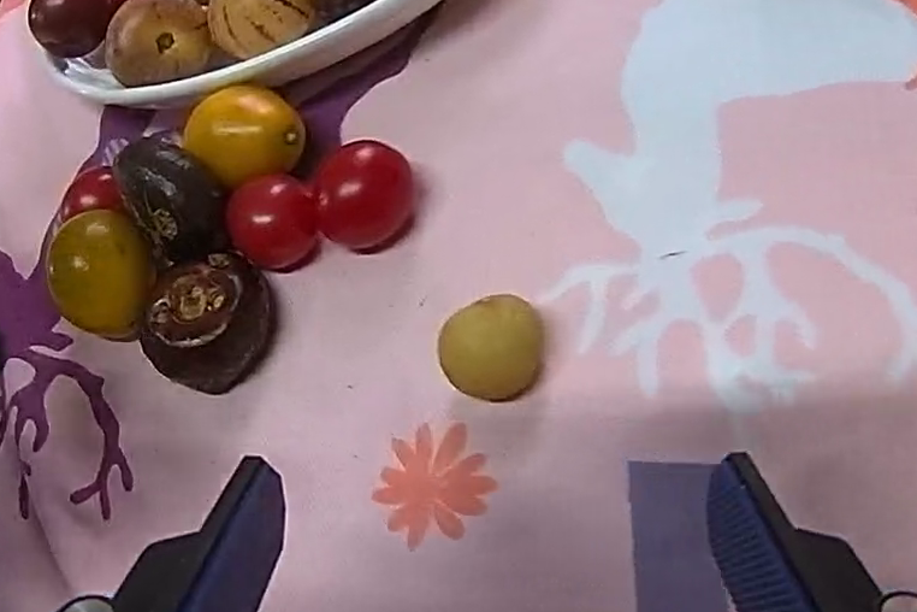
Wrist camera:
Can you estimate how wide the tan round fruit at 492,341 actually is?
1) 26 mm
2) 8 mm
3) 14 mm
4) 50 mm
1) 26 mm
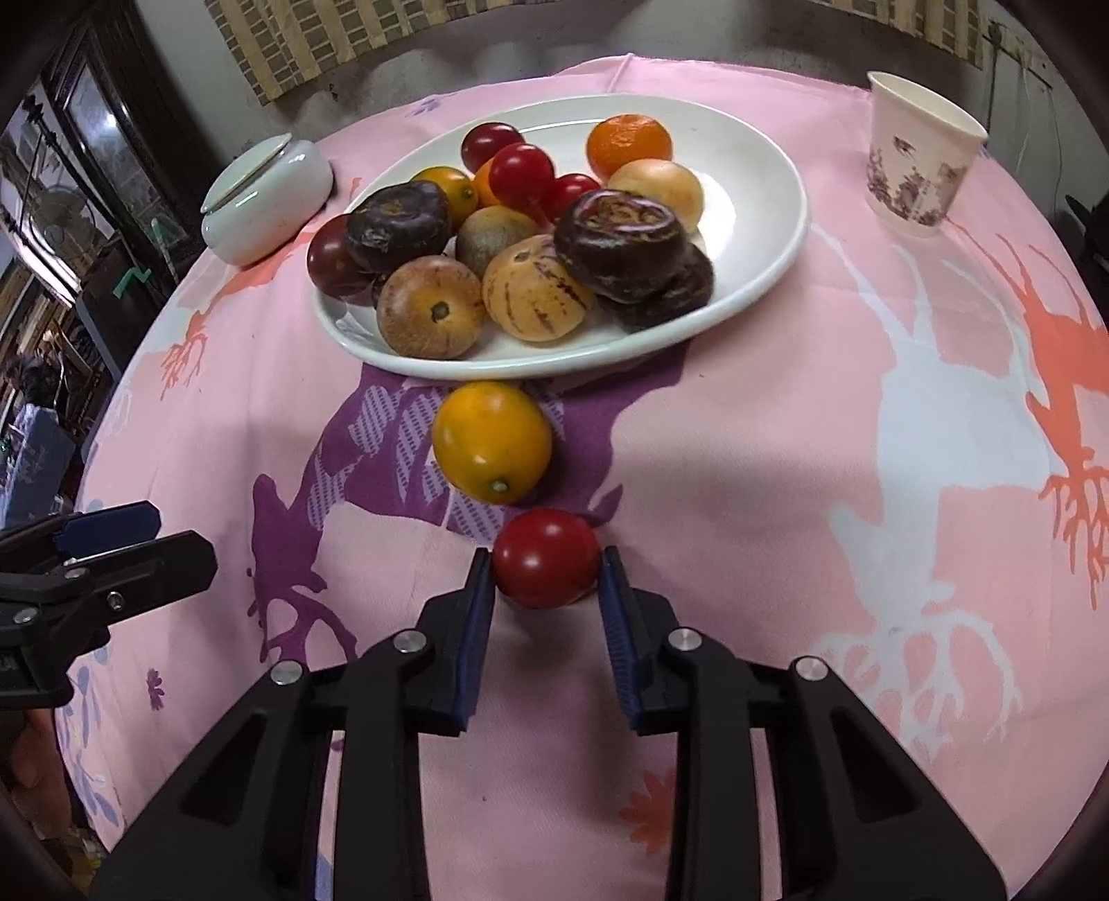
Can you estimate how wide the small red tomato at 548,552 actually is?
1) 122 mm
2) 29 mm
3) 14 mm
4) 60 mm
2) 29 mm
